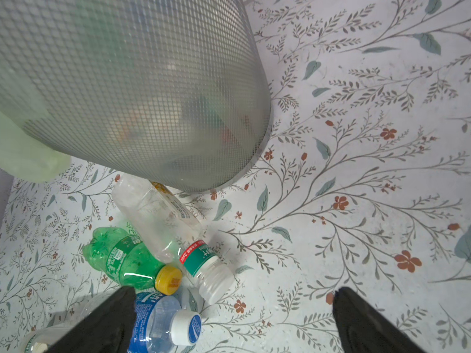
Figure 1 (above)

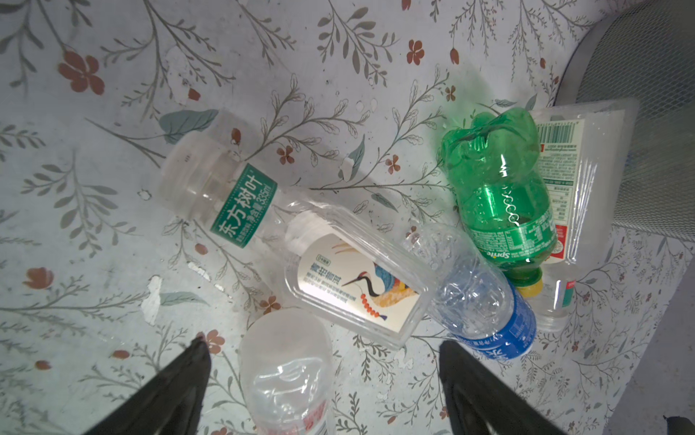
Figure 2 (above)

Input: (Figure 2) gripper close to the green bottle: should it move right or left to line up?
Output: Right.
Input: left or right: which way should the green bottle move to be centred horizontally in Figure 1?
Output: Right.
